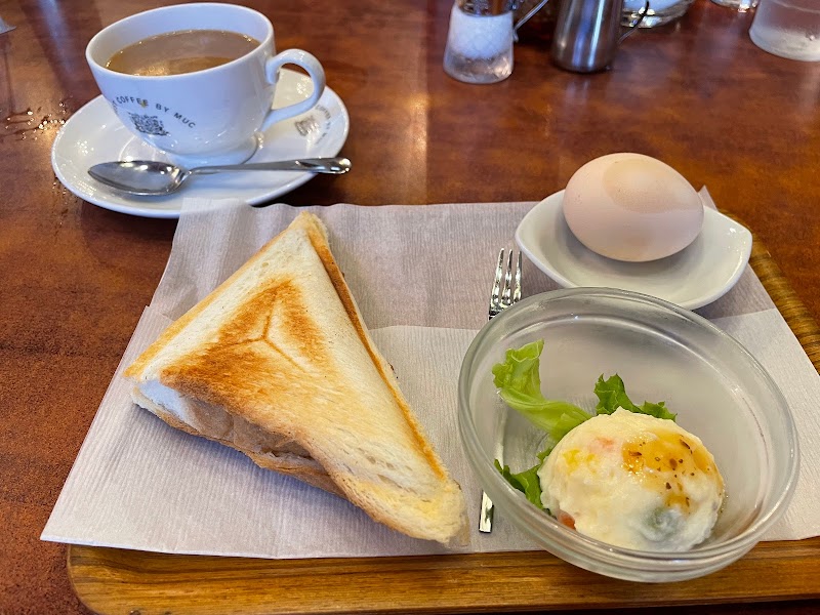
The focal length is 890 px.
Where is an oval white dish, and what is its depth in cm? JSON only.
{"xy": [651, 277], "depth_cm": 38.4}
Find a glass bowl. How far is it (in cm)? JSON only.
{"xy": [646, 374], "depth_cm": 34.0}
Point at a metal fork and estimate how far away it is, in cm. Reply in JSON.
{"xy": [497, 305], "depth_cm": 36.2}
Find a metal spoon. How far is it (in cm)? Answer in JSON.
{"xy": [176, 174], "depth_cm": 41.4}
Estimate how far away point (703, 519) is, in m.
0.284
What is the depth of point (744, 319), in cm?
35.8
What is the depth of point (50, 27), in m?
0.584
